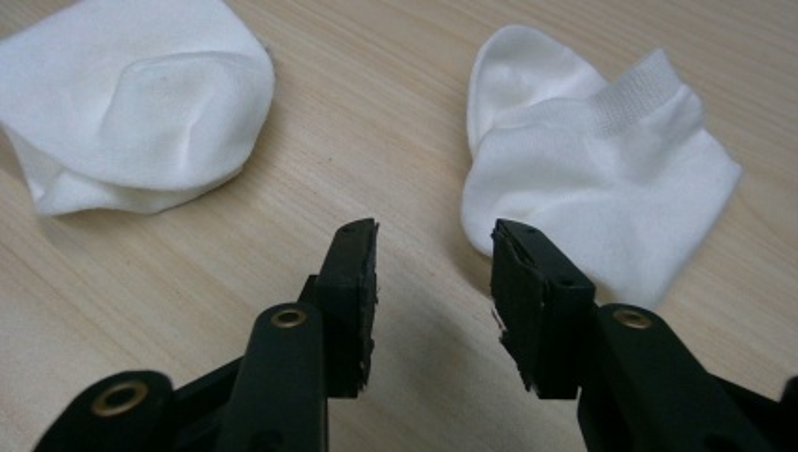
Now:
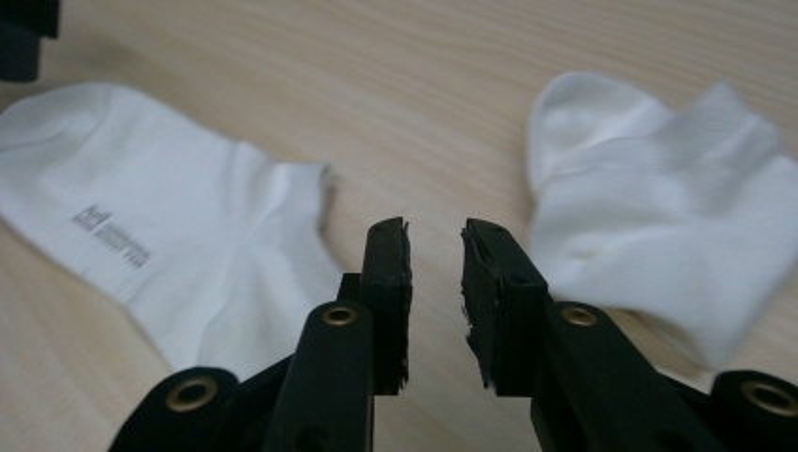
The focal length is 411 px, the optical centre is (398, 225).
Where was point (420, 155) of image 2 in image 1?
[351, 102]
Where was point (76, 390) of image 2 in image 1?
out of view
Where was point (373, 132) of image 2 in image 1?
[300, 73]
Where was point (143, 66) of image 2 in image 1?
out of view
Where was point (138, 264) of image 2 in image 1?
out of view
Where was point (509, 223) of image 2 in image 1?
[442, 179]
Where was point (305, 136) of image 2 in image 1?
hidden
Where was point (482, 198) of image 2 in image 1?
[416, 152]
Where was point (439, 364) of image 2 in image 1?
hidden
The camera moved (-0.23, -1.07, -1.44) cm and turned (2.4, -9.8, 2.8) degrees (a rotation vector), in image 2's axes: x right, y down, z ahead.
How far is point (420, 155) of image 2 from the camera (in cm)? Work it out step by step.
In image 1: (351, 102)
Lens distortion: small
Without the rotation = (351, 102) rotated by (-2.4, 9.8, -2.8) degrees = (416, 122)
Parallax in y = 122 - 155 = -33 px
Pixels from centre = 122 - 225 = -103 px
Depth = (focal length * move down - pixels from centre * move ahead) / parallax = (411 * (-1.07) - (-103) * (-1.44)) / (-33) = (-439.77 - 148.32) / (-33) = -588.09 / (-33) = 17.8 cm
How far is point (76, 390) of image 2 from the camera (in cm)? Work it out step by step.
In image 1: out of view, so can't triangulate
Estimated depth ≈ 13.7 cm
